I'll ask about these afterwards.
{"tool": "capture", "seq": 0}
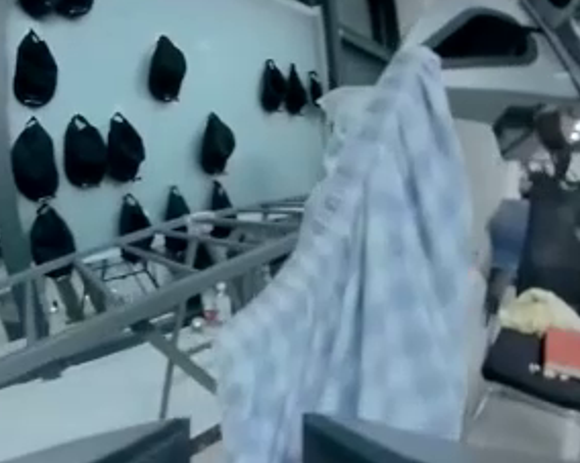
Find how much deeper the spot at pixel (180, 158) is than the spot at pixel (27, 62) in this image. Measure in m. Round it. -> ~0.50 m
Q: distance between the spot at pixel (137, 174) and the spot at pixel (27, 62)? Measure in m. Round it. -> ~0.55 m
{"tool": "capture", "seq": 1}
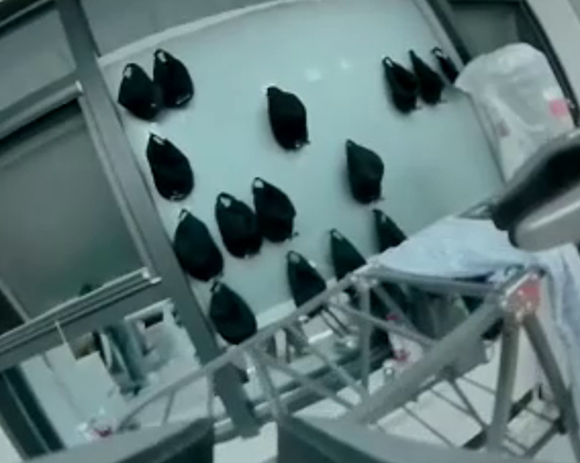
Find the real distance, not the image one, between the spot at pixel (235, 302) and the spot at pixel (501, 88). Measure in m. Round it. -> ~1.14 m
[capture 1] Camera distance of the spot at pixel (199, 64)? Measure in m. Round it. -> ~1.15 m
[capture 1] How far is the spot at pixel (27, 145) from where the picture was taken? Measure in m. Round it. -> ~0.97 m
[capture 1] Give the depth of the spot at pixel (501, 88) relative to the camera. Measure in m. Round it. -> ~0.90 m
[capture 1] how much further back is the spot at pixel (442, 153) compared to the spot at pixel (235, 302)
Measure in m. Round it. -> ~0.35 m
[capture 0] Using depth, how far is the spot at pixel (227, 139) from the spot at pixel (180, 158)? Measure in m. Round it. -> ~0.21 m
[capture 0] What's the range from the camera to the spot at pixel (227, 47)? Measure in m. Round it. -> ~1.34 m
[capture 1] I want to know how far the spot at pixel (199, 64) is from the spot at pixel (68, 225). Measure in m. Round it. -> ~0.86 m
